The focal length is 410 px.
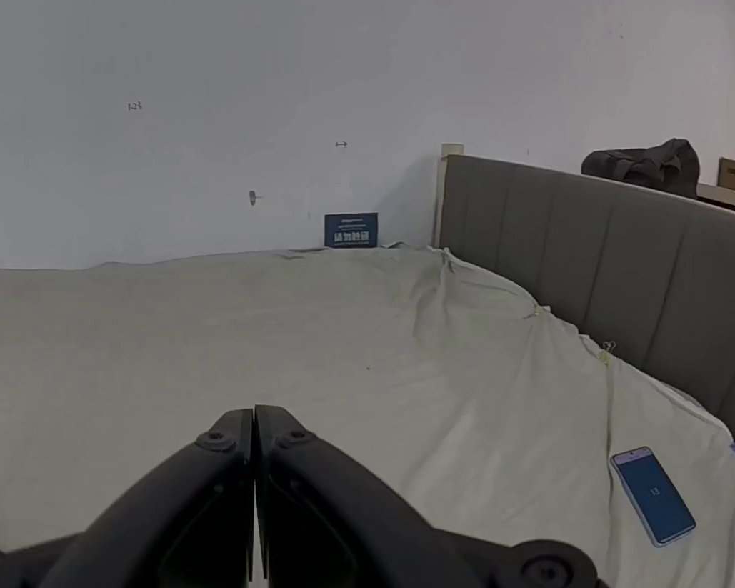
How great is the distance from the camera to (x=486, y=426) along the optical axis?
53.2 cm

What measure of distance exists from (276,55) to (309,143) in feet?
0.910

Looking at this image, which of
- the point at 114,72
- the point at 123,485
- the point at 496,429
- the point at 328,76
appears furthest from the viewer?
the point at 328,76

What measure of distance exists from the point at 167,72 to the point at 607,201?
43.34 inches

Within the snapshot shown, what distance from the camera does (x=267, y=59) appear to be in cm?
98.6

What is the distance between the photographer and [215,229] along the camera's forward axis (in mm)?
1117

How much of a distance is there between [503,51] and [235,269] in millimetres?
1167

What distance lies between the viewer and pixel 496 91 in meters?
1.275

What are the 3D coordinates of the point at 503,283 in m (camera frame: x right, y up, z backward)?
(0.307, 0.016, -0.893)

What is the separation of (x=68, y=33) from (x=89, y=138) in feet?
1.076

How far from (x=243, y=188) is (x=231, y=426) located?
3.637ft

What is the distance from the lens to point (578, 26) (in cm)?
130.5

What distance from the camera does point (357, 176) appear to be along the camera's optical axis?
3.975 feet

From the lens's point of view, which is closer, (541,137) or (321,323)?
(321,323)

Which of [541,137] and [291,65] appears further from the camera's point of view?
[541,137]

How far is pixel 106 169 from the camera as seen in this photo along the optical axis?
3.067 ft

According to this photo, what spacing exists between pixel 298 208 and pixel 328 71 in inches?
16.64

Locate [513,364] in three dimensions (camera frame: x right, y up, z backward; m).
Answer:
(0.247, -0.119, -0.660)

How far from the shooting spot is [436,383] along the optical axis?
61.9cm

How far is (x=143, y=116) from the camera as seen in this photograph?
92.0cm

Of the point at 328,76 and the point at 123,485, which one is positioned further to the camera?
the point at 328,76

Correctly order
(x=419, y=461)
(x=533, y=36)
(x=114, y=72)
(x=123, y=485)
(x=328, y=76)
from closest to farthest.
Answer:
(x=123, y=485) < (x=419, y=461) < (x=114, y=72) < (x=328, y=76) < (x=533, y=36)

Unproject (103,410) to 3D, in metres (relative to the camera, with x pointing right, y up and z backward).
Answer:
(-0.347, -0.174, -0.463)
